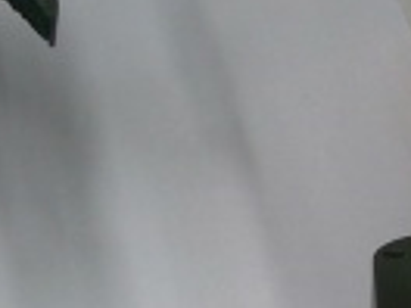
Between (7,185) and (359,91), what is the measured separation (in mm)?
173

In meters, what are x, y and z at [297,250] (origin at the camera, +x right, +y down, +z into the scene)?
(0.040, 0.042, 0.297)

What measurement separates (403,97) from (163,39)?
0.423 feet

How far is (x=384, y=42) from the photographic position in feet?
1.153

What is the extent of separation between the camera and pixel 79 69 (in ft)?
1.228

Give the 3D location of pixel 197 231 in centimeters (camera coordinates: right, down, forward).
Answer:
(-0.3, 3.5, 31.2)

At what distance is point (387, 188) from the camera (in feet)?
1.000

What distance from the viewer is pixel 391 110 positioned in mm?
328

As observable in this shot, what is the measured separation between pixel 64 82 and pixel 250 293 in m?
0.153

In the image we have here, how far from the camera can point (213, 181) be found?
32.4 centimetres

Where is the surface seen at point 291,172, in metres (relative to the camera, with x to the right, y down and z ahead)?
(0.041, 0.009, 0.319)

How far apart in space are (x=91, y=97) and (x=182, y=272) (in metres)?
0.109

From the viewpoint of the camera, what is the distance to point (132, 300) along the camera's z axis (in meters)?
0.300

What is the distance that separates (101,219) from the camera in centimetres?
32.5

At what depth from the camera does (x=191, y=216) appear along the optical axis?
12.46 inches

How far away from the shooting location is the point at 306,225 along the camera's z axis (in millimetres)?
302
